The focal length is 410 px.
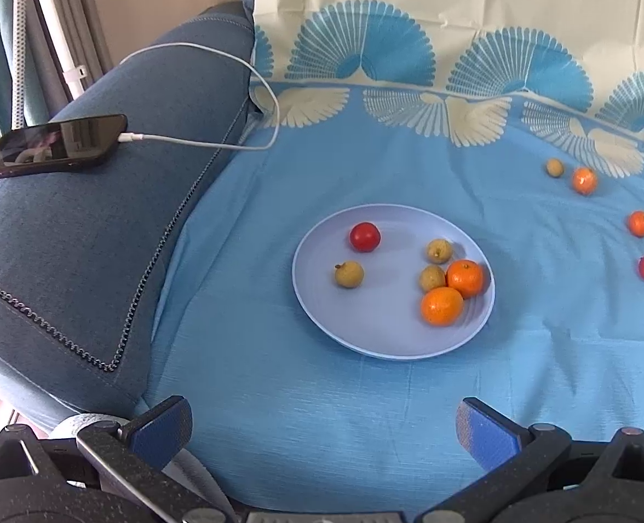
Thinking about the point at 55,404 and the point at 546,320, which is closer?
the point at 55,404

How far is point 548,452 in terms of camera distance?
0.247ft

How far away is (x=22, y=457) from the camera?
0.238 feet

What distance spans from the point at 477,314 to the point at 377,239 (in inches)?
5.09

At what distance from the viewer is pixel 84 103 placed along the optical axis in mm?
390

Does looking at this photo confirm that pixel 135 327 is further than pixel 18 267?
Yes

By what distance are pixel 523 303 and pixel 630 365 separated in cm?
13.8

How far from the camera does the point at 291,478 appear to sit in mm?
280

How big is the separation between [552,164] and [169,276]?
532 millimetres

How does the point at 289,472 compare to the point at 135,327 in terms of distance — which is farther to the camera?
the point at 135,327

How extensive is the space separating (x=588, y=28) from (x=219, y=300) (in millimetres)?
759

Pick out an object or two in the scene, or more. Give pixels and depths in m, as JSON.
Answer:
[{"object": "blue sheet", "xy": [338, 407], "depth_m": 0.315}]

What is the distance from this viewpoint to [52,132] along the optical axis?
327 mm

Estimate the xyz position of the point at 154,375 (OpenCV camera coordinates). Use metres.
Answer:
(-0.153, 0.100, 0.337)

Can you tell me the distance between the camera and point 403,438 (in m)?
0.295

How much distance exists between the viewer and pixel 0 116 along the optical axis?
67.4 cm

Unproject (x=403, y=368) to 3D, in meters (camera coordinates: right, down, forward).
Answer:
(0.069, 0.090, 0.335)

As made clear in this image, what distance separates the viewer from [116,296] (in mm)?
318
